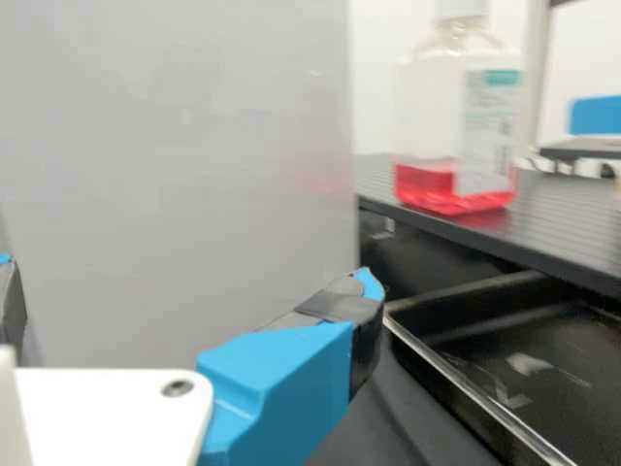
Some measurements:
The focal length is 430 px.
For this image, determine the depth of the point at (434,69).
approximately 319mm

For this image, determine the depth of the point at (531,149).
approximately 602mm

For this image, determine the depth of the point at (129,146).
approximately 254mm

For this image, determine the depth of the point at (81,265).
approximately 248mm

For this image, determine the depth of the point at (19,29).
approximately 212mm

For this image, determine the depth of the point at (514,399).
approximately 369mm

